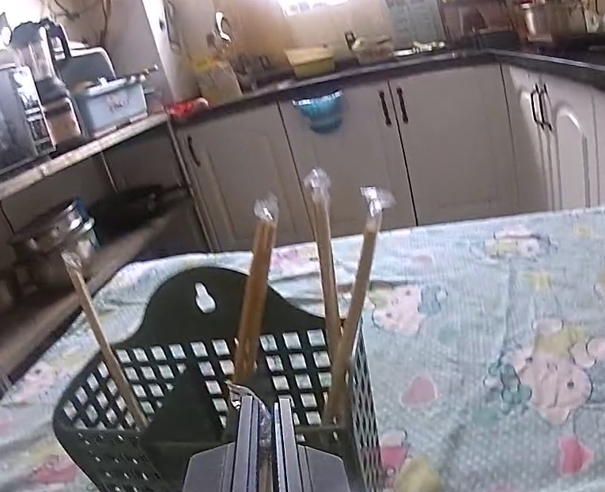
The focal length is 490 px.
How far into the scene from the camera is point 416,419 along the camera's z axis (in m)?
0.333

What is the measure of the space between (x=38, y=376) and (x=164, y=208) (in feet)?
4.244

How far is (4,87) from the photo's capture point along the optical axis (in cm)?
104.4

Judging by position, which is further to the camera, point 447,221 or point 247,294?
point 447,221

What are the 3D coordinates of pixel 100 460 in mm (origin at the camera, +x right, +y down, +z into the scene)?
(-118, 125, 248)

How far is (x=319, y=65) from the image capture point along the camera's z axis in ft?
6.470

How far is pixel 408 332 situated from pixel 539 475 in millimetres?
202

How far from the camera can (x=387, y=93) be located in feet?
5.420

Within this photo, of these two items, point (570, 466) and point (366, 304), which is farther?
point (366, 304)

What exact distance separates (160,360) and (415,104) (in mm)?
1552

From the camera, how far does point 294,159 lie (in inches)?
71.56

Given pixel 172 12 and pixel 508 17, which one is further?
pixel 172 12

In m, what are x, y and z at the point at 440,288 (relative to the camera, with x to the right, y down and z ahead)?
(0.145, 0.042, 0.497)

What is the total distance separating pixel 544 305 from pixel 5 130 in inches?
47.58

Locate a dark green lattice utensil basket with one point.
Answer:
(221, 415)

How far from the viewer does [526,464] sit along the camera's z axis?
266 millimetres

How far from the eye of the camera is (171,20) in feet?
7.026

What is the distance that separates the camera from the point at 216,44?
189.4 centimetres
